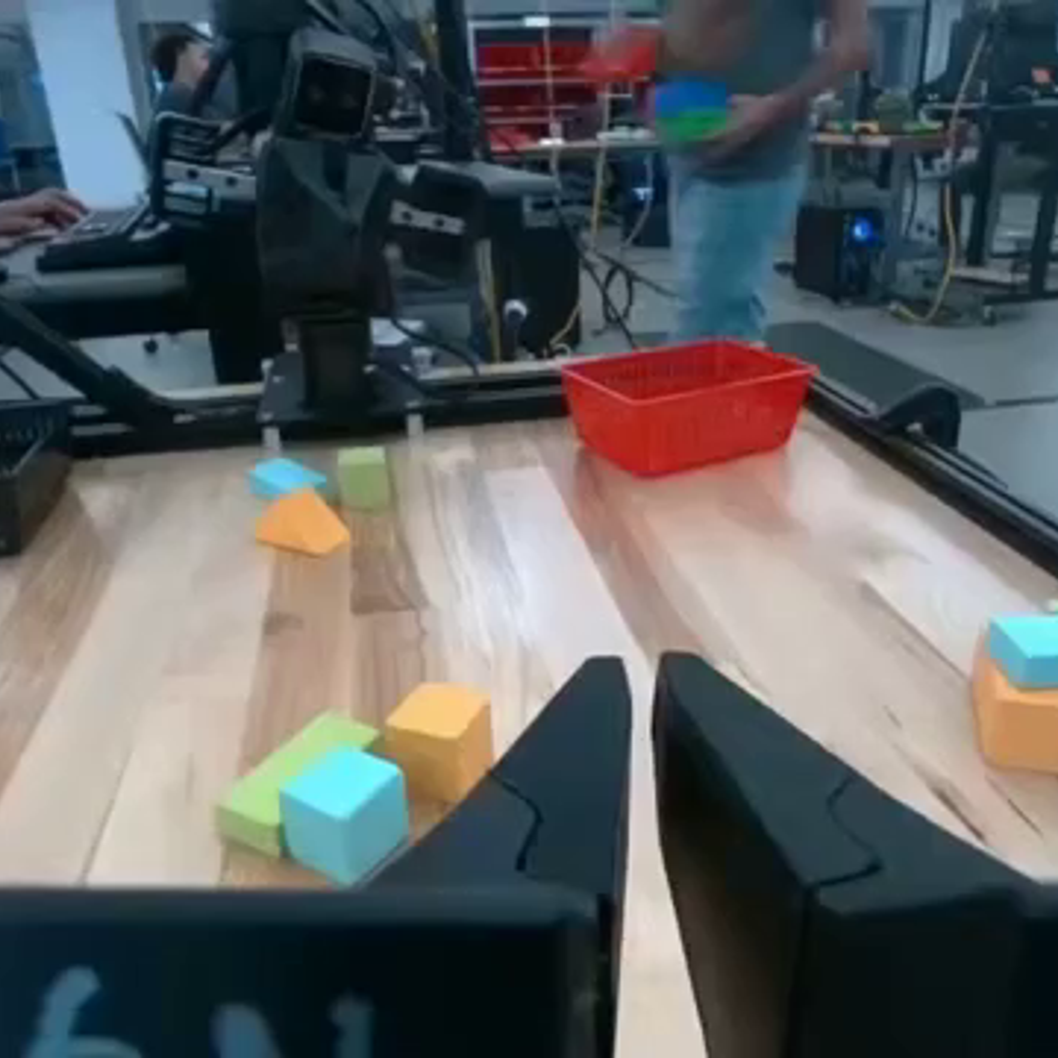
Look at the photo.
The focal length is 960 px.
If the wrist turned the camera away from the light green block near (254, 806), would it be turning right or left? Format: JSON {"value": "right"}
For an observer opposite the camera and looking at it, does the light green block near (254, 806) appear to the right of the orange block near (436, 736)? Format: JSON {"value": "yes"}
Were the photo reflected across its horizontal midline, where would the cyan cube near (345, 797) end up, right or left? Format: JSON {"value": "left"}
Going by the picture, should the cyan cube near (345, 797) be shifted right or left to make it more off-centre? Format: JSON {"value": "left"}
